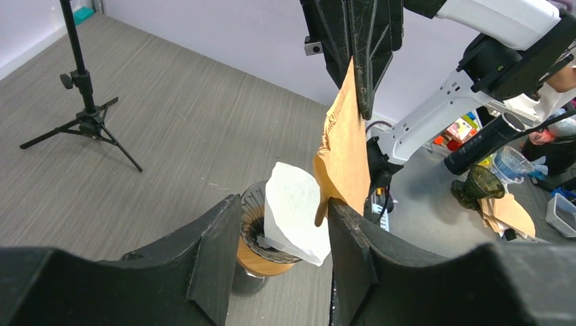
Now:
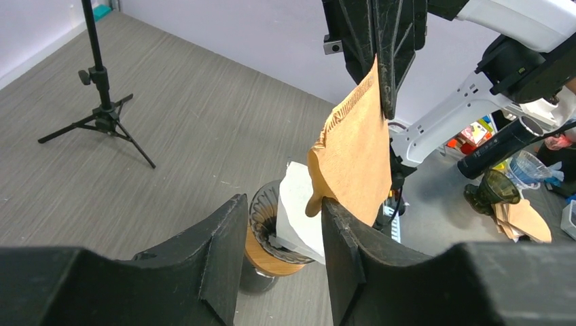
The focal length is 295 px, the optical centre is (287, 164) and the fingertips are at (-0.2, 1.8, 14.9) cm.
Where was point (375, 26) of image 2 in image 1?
[351, 29]
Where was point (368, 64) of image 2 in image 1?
[345, 66]
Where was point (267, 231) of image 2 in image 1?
[255, 232]
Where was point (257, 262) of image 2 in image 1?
[245, 263]
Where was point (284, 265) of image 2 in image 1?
[272, 265]
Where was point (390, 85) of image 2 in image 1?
[365, 86]
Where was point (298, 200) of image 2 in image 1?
[285, 200]
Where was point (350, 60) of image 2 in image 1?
[330, 61]
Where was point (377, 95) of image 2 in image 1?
[354, 97]
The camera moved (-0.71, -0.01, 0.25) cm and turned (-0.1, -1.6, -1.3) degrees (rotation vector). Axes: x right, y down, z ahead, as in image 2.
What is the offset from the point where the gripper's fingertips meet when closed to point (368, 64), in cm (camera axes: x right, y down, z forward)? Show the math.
In image 1: (345, 66)
Lens distortion: small
Without the rotation = (345, 66) rotated by (0.1, 1.6, 1.3) degrees = (356, 66)
Disparity in x = 356 - 368 = -12 px
Pixels from centre = 356 - 287 = 69 px
Depth = (focal length · move right - pixels from centre · move ahead) / disparity = (295 · (-0.71) - 69 · 0.25) / (-12) = (-209.45 - 17.25) / (-12) = -226.7 / (-12) = 18.9 cm
Right of the camera = (x - centre x) · depth / focal length = (368 - 287) · 18.9 / 295 = 5.2 cm
Down from the camera = (y - centre y) · depth / focal length = (64 - 164) · 18.9 / 295 = -6.4 cm
Offset = (right, down, depth) - fingertips = (5.2, -6.4, 18.9) - (-0.2, 1.8, 14.9) = (5.4, -8.2, 4.0) cm
Between the fingers? no
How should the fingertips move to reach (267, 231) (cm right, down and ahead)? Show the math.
In image 1: (255, 232)
Lens distortion: small
Without the rotation = (255, 232) rotated by (0.1, 1.6, 1.3) degrees = (262, 231)
Disparity in x = 262 - 267 = -5 px, too small to triangulate
Estimated depth ≈ 34.3 cm
Right of the camera = (x - centre x) · depth / focal length = (267 - 287) · 34.3 / 295 = -2.3 cm
Down from the camera = (y - centre y) · depth / focal length = (231 - 164) · 34.3 / 295 = 7.8 cm
Offset = (right, down, depth) - fingertips = (-2.3, 7.8, 34.3) - (-0.2, 1.8, 14.9) = (-2.1, 6.0, 19.4) cm
Between the fingers? no
